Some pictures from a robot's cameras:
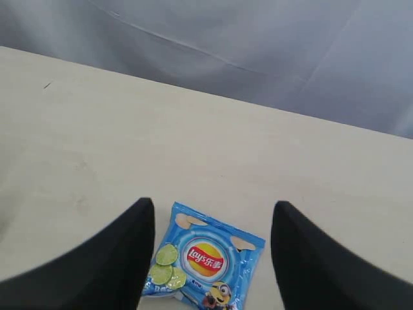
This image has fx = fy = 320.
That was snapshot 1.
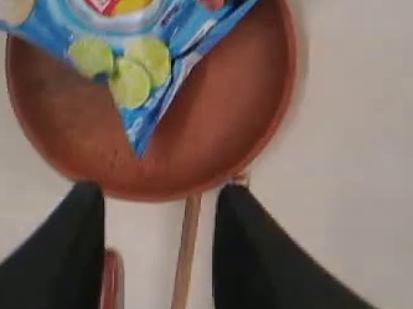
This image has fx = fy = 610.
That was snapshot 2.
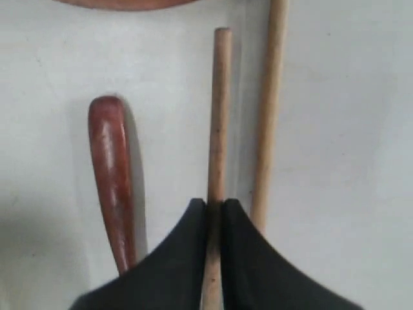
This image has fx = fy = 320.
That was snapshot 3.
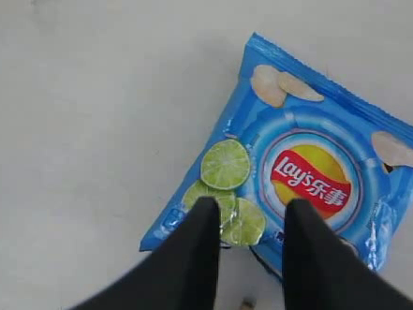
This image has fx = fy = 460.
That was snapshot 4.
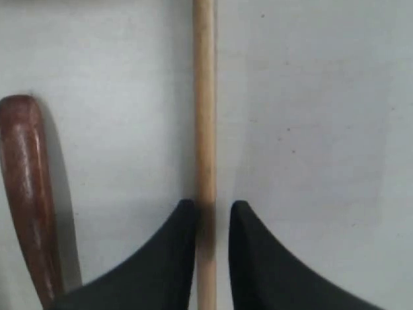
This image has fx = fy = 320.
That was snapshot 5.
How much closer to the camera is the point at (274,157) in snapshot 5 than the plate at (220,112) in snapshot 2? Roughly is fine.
0.18 m
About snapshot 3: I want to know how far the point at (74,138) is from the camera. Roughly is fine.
Roughly 0.14 m
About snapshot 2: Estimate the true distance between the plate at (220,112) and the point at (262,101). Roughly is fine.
Roughly 0.02 m
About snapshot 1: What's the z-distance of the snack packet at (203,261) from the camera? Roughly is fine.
Roughly 0.38 m
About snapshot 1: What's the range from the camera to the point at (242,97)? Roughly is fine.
Roughly 0.99 m
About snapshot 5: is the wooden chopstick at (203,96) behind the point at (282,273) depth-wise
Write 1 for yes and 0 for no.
1
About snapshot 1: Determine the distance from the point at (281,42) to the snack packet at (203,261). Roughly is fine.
Roughly 0.64 m
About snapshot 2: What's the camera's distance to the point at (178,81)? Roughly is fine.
Roughly 0.27 m
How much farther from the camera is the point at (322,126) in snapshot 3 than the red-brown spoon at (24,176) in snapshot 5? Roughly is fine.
0.02 m
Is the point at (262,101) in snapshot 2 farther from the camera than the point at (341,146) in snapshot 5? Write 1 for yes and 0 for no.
1
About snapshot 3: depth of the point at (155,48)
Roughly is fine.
Roughly 0.13 m
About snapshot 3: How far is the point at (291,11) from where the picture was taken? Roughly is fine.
Roughly 0.12 m
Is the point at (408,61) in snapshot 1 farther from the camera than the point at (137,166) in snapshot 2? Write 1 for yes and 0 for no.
1
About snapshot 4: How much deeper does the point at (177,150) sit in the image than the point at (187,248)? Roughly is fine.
Roughly 0.18 m
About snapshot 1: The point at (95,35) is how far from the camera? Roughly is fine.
Roughly 0.93 m
